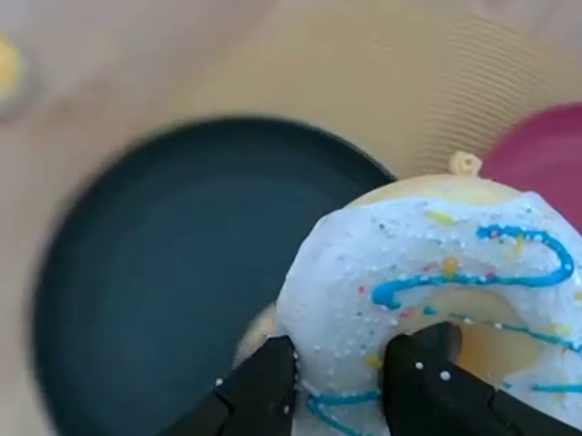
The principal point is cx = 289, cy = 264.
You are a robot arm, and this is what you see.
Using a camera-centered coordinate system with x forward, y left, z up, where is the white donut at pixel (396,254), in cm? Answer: (9.3, -2.1, 0.2)
